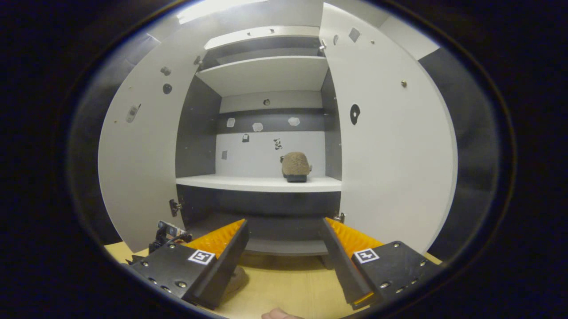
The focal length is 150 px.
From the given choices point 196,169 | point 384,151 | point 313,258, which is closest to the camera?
point 384,151

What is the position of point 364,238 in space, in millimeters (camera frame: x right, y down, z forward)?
(64, 69, 86)

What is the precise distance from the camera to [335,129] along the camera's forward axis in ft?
1.285

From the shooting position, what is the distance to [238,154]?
60.2cm

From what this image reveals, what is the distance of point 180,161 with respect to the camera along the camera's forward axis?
1.210 ft

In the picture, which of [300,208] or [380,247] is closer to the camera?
[380,247]

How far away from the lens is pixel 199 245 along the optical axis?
77 millimetres

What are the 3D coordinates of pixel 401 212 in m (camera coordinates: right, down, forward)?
(0.121, 0.059, 0.102)

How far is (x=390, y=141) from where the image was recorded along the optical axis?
0.131 metres

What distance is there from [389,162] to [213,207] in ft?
2.074

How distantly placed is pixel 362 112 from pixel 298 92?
0.490 meters

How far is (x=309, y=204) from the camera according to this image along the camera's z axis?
0.547m

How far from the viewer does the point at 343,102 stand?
0.862ft

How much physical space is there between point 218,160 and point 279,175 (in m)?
0.296

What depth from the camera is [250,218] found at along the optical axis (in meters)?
0.503

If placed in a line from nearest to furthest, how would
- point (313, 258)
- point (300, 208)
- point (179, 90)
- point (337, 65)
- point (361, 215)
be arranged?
point (361, 215)
point (337, 65)
point (179, 90)
point (313, 258)
point (300, 208)

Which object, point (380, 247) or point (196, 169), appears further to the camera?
point (196, 169)

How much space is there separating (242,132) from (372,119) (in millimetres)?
545

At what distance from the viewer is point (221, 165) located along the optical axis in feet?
1.992

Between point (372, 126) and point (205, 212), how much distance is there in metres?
0.603

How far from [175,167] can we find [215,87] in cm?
43.3

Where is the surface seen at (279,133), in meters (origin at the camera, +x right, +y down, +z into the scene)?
(-0.025, -0.142, 0.590)
